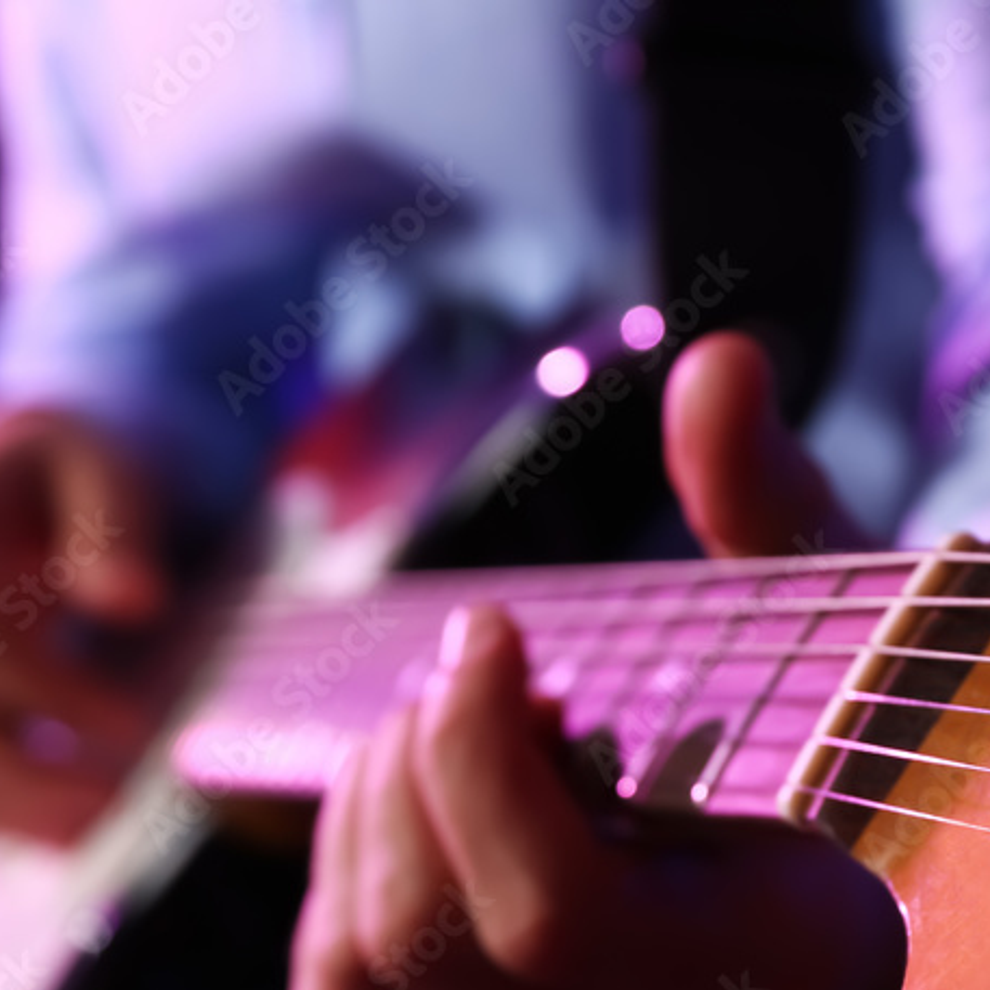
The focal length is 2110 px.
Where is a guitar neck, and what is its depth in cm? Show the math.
Location: (588, 644)
Edge pixels: (198, 702), (932, 585)
Span in pixels = √((932 − 198)² + (702 − 585)²) = 743 px
Physical span ≈ 13.3 cm
Distance = focal length × physical span ÷ span in pixels = 2110 × 13.3 ÷ 743 = 37.8 cm
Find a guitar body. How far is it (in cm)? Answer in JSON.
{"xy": [211, 867], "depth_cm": 48.0}
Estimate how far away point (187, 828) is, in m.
0.482
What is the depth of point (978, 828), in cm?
28.5
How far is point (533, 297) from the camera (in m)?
0.599
